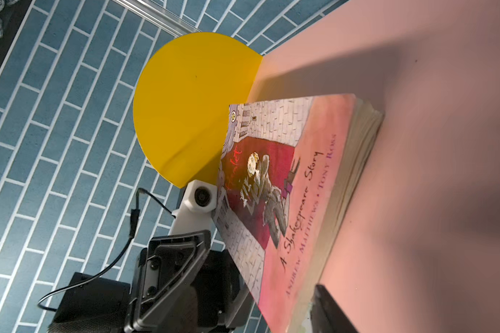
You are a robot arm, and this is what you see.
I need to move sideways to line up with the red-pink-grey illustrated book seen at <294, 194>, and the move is twenty-nine millimetres to the right.
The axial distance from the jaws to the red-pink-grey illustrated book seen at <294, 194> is sixty-seven millimetres.
